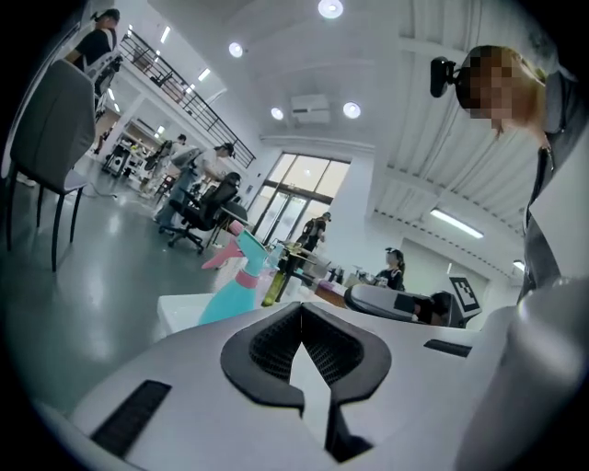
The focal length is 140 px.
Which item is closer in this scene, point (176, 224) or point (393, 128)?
point (393, 128)

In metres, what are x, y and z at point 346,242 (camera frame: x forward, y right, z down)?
(3.719, 1.326, 0.217)

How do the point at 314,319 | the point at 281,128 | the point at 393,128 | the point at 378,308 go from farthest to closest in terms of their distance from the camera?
the point at 281,128 → the point at 393,128 → the point at 378,308 → the point at 314,319

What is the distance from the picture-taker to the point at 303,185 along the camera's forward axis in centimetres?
491.2

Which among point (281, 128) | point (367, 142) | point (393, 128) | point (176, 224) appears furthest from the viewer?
point (281, 128)

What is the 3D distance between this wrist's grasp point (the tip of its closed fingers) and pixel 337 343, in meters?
0.046

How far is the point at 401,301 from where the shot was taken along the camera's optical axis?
0.121 m

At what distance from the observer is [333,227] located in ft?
12.887

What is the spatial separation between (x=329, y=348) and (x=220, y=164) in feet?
18.775

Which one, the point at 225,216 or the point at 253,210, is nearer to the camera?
the point at 225,216

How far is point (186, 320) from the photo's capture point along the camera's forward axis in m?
0.175

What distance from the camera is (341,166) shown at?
179.12 inches

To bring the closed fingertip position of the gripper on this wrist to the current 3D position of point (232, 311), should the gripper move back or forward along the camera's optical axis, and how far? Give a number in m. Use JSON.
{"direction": "forward", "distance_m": 0.045}

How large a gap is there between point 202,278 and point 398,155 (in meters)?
3.027

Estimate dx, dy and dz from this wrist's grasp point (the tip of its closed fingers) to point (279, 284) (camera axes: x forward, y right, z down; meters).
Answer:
(0.291, -0.065, 0.097)

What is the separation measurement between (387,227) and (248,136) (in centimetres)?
597.5

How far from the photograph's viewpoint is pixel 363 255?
11.508 ft

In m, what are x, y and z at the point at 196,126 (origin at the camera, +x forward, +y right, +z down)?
(3.117, -3.181, -3.387)

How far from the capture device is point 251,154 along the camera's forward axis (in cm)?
517.1

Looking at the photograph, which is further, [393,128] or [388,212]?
[388,212]

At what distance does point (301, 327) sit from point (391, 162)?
267.6 centimetres

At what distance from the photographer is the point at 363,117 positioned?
298.2cm

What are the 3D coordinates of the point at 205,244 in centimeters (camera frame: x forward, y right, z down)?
(189.5, -141.0, 14.8)

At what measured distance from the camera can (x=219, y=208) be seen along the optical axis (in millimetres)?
1583

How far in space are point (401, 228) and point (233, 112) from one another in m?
6.637

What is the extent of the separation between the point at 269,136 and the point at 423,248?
6.742 m

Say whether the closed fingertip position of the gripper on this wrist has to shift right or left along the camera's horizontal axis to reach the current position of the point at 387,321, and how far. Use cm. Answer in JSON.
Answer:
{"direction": "right", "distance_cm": 4.7}
